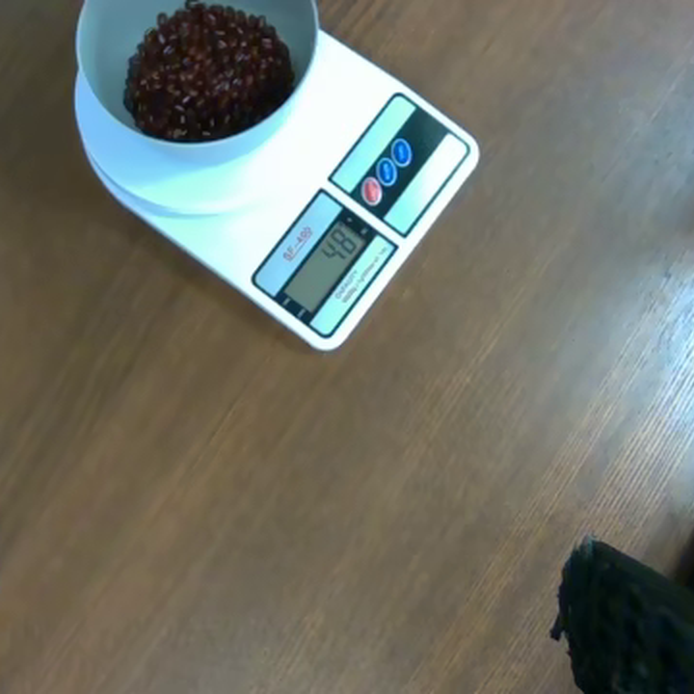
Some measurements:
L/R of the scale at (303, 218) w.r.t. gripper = right
